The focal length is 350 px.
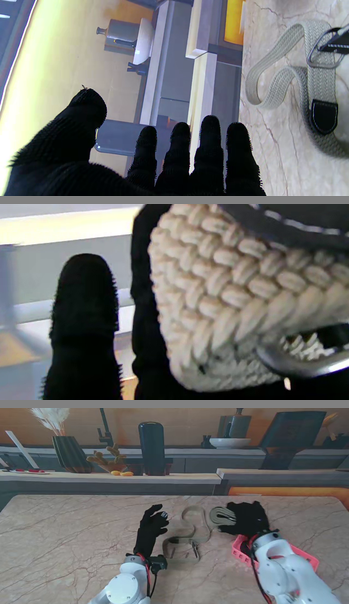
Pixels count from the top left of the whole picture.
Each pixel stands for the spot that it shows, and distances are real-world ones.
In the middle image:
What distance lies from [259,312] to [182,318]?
0.058 ft

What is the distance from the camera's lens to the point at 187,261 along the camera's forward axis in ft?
0.254

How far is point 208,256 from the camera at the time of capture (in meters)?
0.074

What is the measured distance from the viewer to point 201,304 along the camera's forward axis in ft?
0.242

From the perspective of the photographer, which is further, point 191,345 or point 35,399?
point 35,399

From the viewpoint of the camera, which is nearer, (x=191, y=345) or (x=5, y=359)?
(x=191, y=345)

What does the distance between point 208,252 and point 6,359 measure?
348 millimetres

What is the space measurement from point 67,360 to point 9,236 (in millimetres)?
304

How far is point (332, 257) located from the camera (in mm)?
65

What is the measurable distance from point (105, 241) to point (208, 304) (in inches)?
12.84

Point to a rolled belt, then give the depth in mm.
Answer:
(283, 283), 66 mm

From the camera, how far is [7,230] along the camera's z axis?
376mm

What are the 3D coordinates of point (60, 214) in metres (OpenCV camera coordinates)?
(-0.114, -0.091, 0.380)

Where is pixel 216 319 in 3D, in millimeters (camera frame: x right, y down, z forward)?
(9, 4, 72)

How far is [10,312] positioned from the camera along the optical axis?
0.376 metres

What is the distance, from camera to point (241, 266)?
0.228ft

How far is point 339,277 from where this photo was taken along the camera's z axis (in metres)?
0.064
